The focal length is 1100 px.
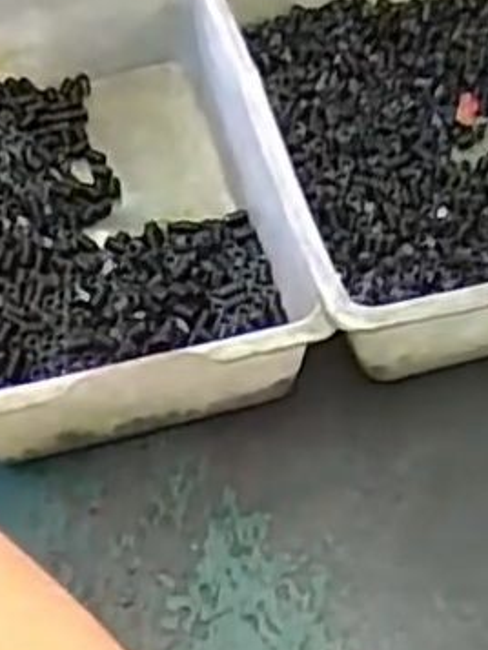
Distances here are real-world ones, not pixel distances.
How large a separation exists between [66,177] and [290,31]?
0.111 metres

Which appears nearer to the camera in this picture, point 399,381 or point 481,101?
point 399,381

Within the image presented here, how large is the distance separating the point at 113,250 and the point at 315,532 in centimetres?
12.9

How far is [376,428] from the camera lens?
373 millimetres

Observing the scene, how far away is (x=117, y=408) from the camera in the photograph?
353 mm

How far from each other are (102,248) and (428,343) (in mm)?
128

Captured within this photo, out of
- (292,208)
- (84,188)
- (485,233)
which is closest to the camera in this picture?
(292,208)

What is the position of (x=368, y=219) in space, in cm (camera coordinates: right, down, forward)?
(4.4, -3.7, 39.5)

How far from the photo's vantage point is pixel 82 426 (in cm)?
35.8

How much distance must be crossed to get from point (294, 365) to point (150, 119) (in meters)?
0.151

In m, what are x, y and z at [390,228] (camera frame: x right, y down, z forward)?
(0.052, -0.034, 0.393)

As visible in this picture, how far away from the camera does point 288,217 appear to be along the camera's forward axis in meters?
0.356

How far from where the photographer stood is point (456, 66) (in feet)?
1.489

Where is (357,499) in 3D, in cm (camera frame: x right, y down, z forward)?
(3.8, 5.8, 35.9)

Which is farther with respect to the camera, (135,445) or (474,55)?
(474,55)

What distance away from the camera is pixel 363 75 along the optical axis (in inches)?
17.68

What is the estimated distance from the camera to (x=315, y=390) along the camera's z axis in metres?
0.379

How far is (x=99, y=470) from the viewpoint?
37.2 cm

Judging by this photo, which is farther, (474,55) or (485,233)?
(474,55)

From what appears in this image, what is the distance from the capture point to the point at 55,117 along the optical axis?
466 mm

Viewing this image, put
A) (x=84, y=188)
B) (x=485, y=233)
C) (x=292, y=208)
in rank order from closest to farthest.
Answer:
(x=292, y=208)
(x=485, y=233)
(x=84, y=188)

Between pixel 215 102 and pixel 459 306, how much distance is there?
150 mm

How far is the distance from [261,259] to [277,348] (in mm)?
68
